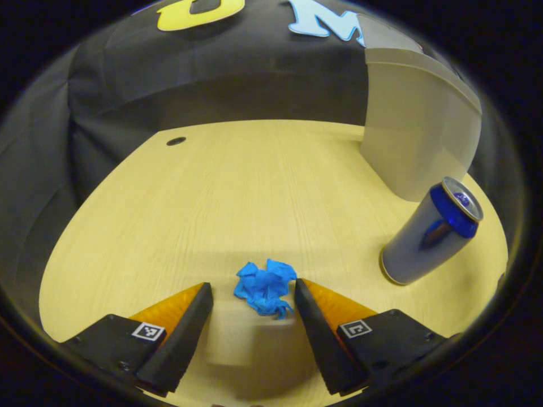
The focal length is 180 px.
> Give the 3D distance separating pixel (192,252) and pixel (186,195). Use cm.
About 11.7 cm
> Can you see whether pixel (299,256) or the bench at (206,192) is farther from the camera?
The bench at (206,192)
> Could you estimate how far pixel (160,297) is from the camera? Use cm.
About 14.0 cm
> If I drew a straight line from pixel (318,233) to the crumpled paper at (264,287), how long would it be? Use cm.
About 10.3 cm
